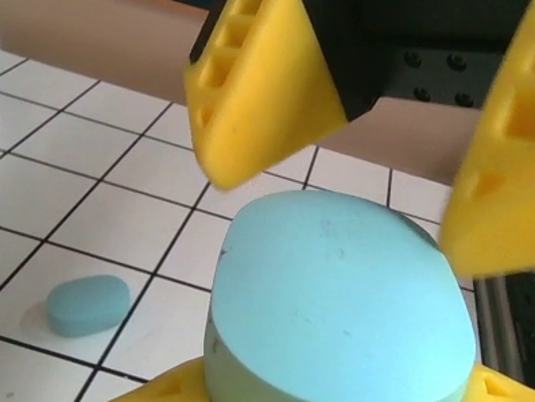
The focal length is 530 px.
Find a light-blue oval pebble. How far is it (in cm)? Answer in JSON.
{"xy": [88, 305], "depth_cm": 39.7}
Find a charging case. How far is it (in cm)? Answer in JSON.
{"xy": [341, 320], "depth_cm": 7.5}
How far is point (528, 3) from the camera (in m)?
0.141
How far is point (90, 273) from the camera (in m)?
0.445
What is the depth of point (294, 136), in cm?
16.5
